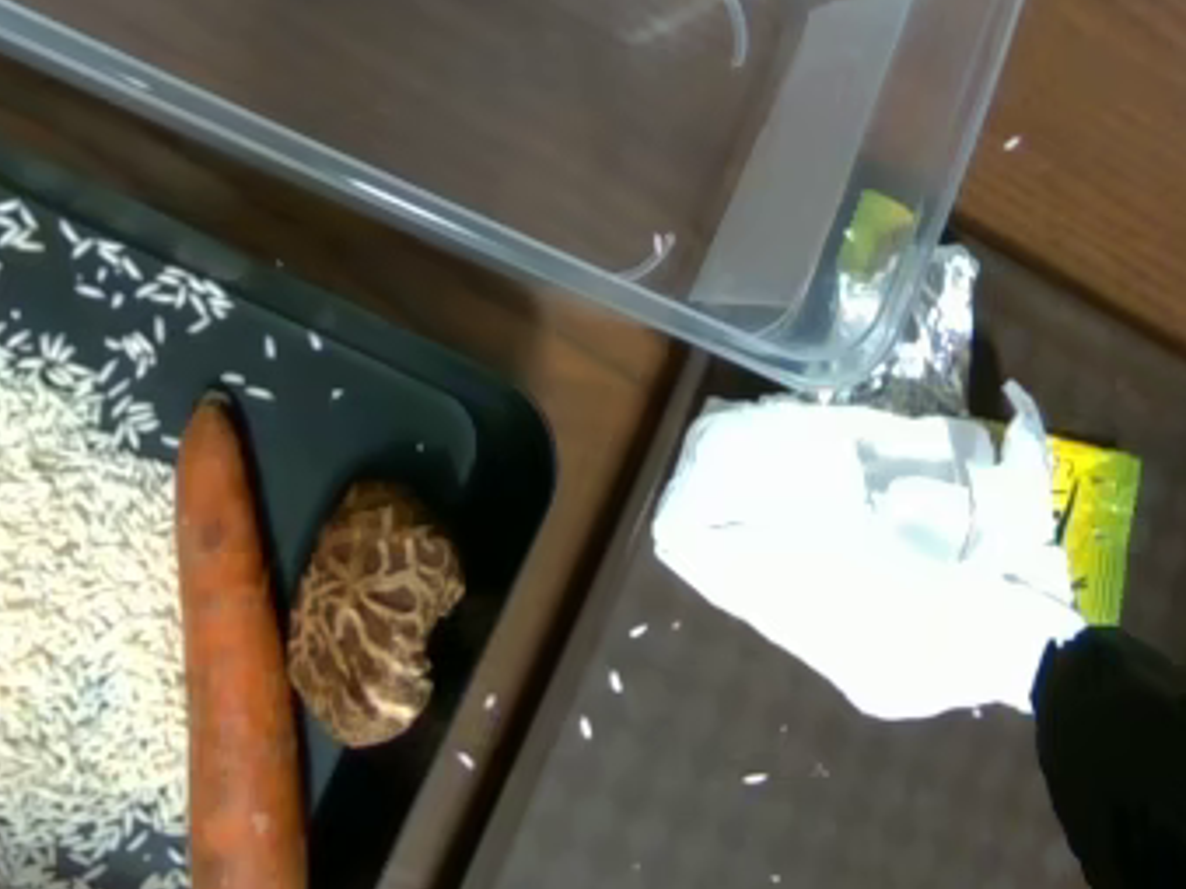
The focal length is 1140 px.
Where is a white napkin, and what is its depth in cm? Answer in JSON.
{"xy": [855, 526], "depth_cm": 31.0}
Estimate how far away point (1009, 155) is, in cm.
36.2
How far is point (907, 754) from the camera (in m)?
0.347
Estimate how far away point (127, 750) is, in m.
0.286
